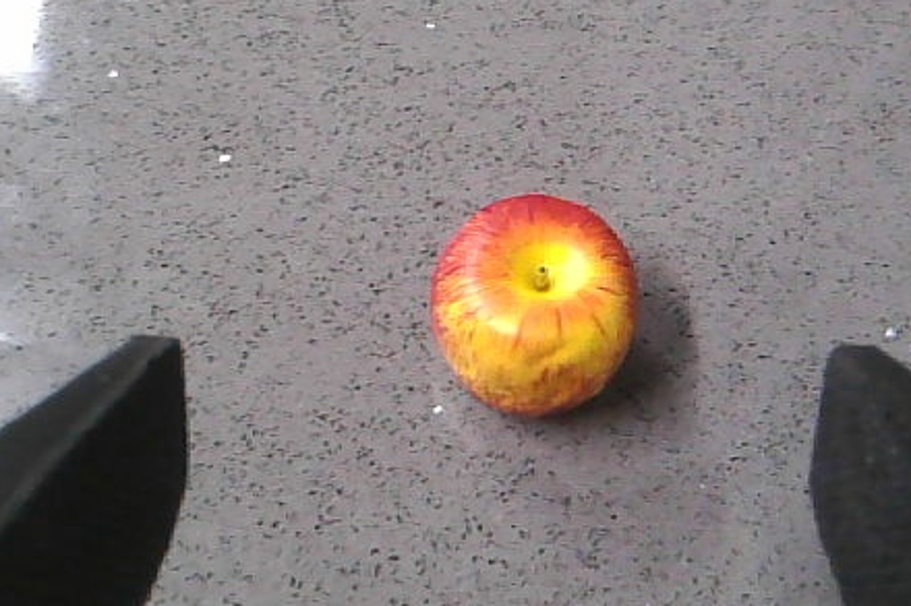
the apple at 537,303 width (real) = 0.07 meters
